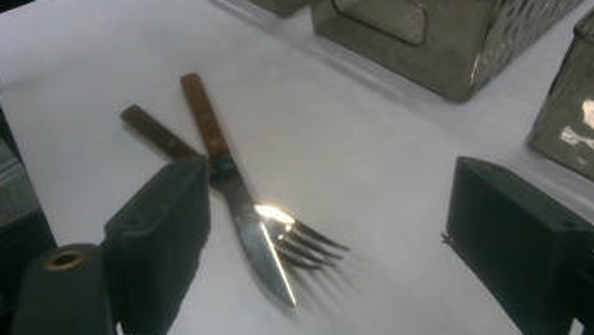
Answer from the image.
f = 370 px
Between the spot at pixel (x=206, y=118) and the fork located at (x=298, y=242), the one that comes first in depth is the fork located at (x=298, y=242).
Between the spot at pixel (x=147, y=313) and the spot at pixel (x=422, y=19), the one that comes first in depth is the spot at pixel (x=147, y=313).
Between the spot at pixel (x=79, y=102) and the knife located at (x=235, y=194), the one that comes first in depth is the knife located at (x=235, y=194).
Between the spot at pixel (x=177, y=101) and the spot at pixel (x=533, y=140), the one that comes first in depth is the spot at pixel (x=533, y=140).
